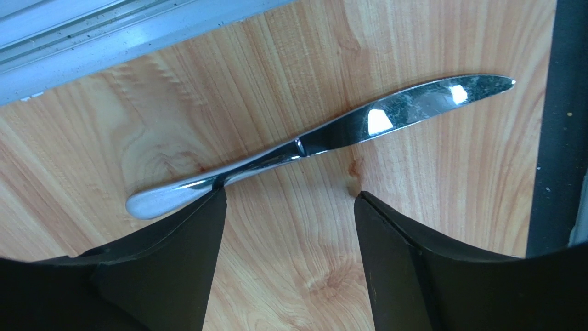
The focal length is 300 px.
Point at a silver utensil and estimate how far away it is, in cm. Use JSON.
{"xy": [435, 97], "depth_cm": 12.5}
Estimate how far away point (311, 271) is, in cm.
18.3
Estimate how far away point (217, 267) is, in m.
0.182
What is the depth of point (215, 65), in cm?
12.1
